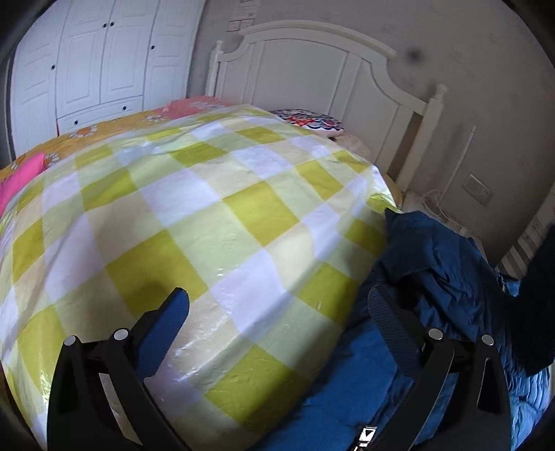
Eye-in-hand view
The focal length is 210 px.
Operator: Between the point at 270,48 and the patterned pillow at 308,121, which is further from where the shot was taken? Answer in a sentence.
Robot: It's the point at 270,48.
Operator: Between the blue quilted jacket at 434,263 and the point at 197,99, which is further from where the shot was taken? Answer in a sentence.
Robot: It's the point at 197,99.
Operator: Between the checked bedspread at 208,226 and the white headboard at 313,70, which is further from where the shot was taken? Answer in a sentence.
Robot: It's the white headboard.
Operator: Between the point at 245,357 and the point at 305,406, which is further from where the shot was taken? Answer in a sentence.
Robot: It's the point at 245,357.
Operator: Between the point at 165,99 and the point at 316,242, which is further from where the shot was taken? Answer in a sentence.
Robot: It's the point at 165,99.
